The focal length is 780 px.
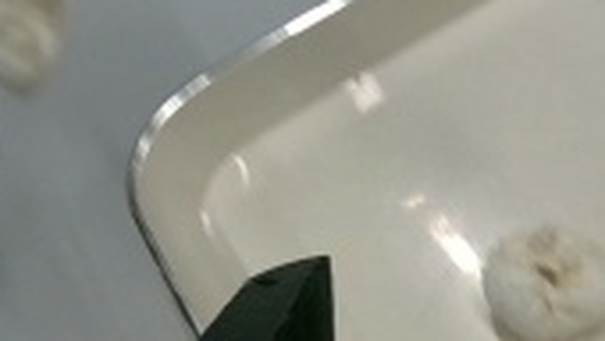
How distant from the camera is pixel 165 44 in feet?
0.774

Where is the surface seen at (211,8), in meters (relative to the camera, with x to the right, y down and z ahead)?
(-0.024, -0.046, 0.240)

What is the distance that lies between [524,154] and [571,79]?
24mm

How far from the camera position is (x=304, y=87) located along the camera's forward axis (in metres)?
0.195

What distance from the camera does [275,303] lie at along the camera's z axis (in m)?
0.085

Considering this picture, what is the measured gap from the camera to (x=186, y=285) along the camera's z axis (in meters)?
0.156

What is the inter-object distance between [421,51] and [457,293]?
0.073 metres

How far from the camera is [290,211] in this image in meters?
0.179

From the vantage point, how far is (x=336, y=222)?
172 mm

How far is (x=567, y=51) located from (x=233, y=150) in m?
0.083

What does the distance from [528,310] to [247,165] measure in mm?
83

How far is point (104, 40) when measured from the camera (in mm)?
246

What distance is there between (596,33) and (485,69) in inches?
1.12

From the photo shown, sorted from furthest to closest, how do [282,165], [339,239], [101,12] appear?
[101,12] → [282,165] → [339,239]

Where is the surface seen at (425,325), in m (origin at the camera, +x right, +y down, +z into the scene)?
(0.024, 0.030, 0.147)

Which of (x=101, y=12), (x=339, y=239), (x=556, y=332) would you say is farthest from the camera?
(x=101, y=12)

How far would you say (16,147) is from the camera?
227 millimetres

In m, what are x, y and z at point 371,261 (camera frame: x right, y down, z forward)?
(0.015, 0.019, 0.161)

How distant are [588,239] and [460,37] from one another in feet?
0.235

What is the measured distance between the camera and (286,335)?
81 mm

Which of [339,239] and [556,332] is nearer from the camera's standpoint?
[556,332]

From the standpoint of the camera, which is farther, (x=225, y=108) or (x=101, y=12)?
(x=101, y=12)
